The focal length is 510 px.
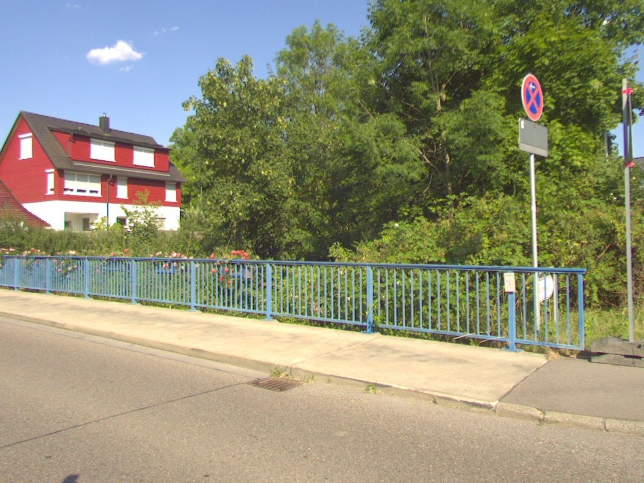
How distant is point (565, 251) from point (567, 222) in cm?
89

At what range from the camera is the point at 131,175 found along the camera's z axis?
38.8 metres

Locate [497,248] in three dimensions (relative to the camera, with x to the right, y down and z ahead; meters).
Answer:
(2.91, 0.10, 8.51)

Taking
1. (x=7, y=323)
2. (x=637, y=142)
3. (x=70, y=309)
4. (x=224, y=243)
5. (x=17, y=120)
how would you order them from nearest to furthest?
(x=637, y=142) → (x=7, y=323) → (x=70, y=309) → (x=224, y=243) → (x=17, y=120)

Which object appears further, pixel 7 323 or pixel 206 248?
pixel 206 248

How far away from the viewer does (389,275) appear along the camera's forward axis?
8.29m

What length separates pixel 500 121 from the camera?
36.9ft

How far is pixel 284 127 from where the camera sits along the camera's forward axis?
58.9 feet

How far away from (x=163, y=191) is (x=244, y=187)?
86.6 ft

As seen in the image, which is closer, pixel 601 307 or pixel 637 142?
pixel 637 142

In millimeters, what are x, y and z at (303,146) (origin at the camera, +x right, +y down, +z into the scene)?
(-738, -3631, 20017)

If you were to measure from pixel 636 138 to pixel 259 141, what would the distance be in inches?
525

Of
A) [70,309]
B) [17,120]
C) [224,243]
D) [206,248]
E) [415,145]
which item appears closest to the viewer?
[70,309]

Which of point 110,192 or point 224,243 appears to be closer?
point 224,243

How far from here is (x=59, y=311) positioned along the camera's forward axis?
10612 millimetres

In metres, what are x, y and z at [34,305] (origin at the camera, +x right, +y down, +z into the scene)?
(-6.60, 1.41, 11.91)

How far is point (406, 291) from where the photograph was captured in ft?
24.8

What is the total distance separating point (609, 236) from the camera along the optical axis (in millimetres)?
8653

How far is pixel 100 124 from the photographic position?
134ft

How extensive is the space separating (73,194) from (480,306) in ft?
109

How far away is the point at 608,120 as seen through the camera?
12.7 meters

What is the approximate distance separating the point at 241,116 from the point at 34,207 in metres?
25.0

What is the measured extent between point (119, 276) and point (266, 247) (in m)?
9.90
